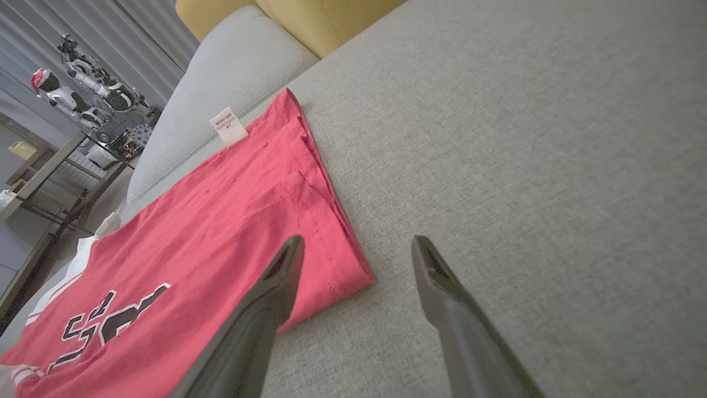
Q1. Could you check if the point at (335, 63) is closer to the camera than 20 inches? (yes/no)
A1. Yes.

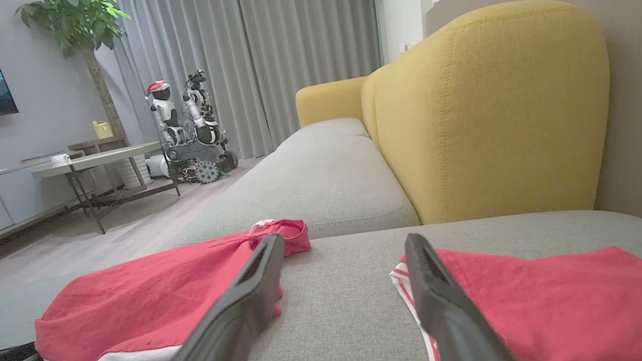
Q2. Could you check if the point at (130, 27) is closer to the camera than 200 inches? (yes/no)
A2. Yes.

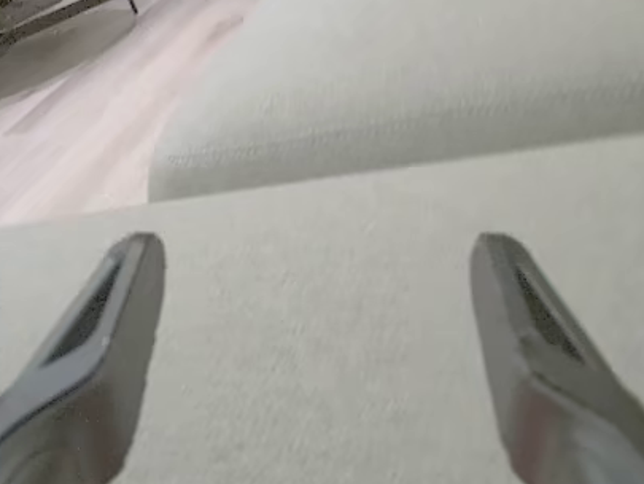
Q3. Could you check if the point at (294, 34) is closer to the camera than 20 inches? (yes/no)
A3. No.

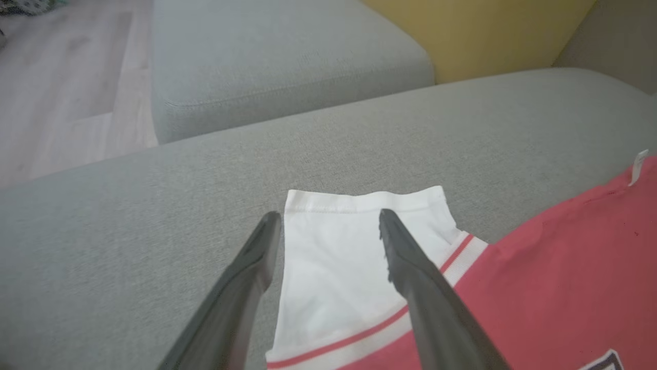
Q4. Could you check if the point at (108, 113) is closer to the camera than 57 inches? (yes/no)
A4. Yes.

